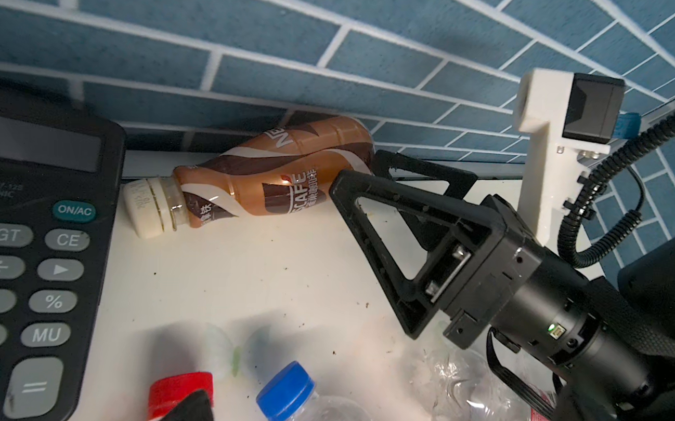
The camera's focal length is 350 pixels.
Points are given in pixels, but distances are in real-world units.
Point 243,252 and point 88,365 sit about 0.098 meters from each other.
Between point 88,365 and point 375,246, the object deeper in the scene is point 88,365.
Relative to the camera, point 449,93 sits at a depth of 0.306 meters.
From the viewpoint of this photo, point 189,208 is 0.231 meters away.
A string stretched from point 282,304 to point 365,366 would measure 0.079 meters.
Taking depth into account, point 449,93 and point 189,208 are 0.228 meters apart.
